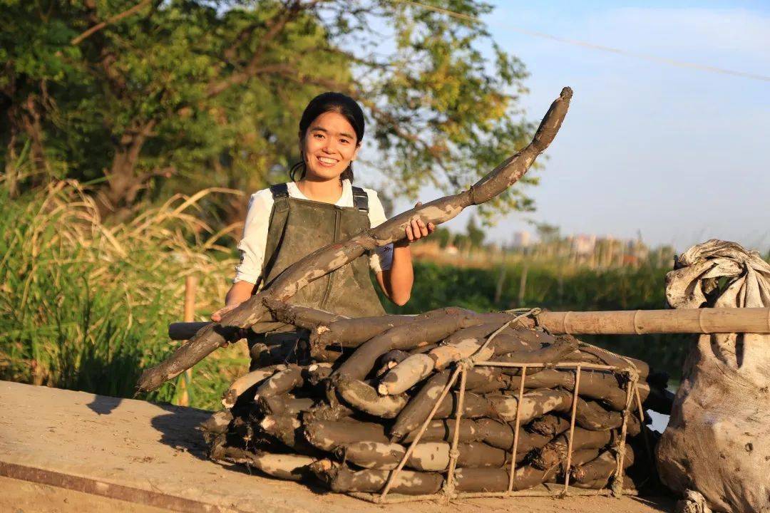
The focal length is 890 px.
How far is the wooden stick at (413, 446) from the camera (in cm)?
270.5
